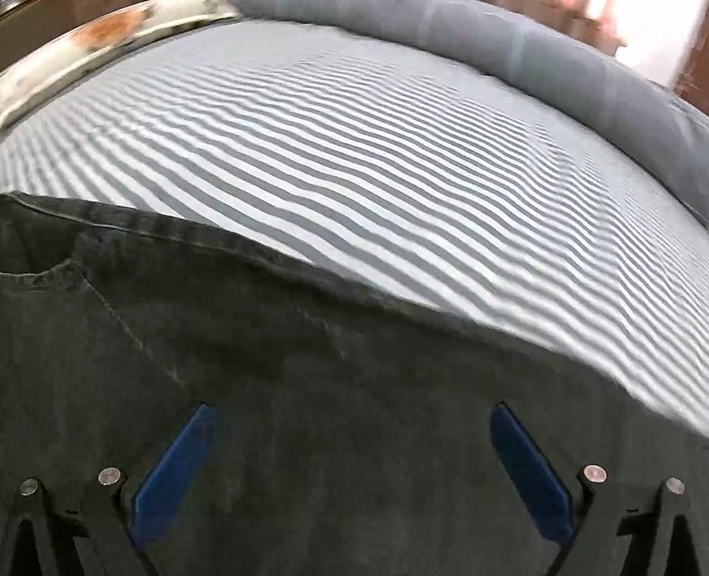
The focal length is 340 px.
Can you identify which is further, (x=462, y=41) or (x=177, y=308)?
(x=462, y=41)

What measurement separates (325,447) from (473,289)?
10.9cm

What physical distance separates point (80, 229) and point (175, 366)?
12.5cm

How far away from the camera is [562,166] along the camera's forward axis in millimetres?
286

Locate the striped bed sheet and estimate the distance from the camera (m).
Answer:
[355, 164], 0.219 m

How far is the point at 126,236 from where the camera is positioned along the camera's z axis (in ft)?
0.52

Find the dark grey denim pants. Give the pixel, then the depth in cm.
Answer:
[255, 371], 13.0 cm

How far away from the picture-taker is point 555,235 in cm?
21.2

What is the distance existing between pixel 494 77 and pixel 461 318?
0.49 metres

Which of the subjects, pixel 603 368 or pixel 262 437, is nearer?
pixel 262 437

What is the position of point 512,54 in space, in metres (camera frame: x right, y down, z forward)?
(0.299, -0.446, 0.470)

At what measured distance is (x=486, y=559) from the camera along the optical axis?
93 millimetres

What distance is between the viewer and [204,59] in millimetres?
345

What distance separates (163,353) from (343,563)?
0.370 feet

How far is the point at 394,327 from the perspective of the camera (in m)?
0.15

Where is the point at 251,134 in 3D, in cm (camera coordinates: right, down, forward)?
(-7.8, -11.9, 23.0)

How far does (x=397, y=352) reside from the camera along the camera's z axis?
143 millimetres

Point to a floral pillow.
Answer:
(98, 48)

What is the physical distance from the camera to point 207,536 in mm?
88

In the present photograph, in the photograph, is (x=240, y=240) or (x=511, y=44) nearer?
(x=240, y=240)
